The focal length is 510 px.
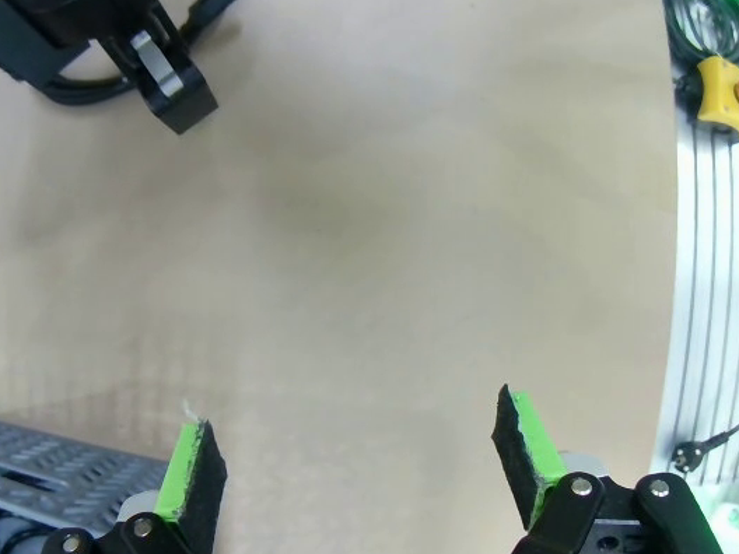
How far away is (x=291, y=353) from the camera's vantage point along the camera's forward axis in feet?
1.00

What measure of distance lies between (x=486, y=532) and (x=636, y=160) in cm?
28.1

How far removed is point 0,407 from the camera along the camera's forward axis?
11.37 inches

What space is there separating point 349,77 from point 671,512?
0.982ft

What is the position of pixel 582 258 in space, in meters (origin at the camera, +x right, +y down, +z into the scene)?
(0.142, -0.013, 0.318)

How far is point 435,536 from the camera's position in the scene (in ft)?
1.01

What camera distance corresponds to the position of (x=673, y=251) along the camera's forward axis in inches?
12.75

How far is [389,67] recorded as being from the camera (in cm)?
31.3

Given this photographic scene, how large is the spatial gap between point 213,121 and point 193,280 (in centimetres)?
10.3

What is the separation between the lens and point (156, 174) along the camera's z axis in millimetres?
302

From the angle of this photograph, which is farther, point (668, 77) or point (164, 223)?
point (668, 77)

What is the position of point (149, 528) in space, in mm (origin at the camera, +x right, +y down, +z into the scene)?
(-43, 49, 84)

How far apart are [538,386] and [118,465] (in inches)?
10.64

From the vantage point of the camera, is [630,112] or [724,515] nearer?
[630,112]

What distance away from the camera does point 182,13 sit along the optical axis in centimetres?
30.5

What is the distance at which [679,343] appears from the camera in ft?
1.55

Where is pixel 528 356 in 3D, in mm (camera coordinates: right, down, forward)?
(102, 50, 314)

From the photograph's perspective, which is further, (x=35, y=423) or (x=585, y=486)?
(x=35, y=423)

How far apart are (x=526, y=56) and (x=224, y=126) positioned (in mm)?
210

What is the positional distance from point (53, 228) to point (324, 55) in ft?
0.70

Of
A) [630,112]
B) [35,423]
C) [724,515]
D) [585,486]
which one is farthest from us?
[724,515]

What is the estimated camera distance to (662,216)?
32.4 cm

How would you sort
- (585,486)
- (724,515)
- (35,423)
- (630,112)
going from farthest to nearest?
(724,515)
(630,112)
(35,423)
(585,486)
